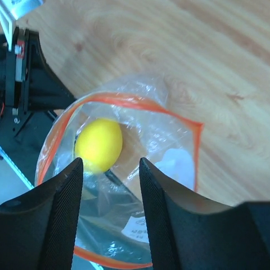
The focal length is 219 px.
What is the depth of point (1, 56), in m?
0.26
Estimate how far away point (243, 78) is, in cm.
29.0
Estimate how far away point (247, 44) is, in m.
0.29
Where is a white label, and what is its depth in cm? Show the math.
Position in the image: (140, 228)
Endpoints: (134, 216), (135, 240)
Span in pixels = √((135 - 134)² + (240 - 216)²) = 24 px
Actual span ≈ 3.6 cm
Depth = focal length × actual span / span in pixels = 219 × 3.6 / 24 = 32.9 cm
